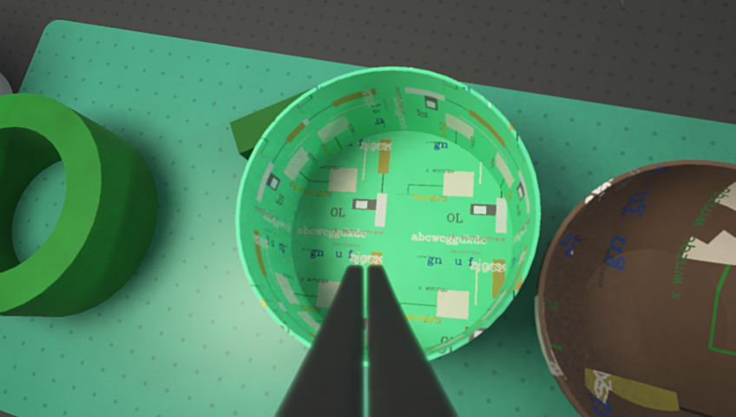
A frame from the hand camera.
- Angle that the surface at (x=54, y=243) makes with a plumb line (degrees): 90 deg
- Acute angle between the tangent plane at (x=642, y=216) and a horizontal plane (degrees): 48 deg
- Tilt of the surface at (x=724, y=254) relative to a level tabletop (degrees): 46 deg
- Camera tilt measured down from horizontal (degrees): 74 deg
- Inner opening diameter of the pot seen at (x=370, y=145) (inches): 5 inches
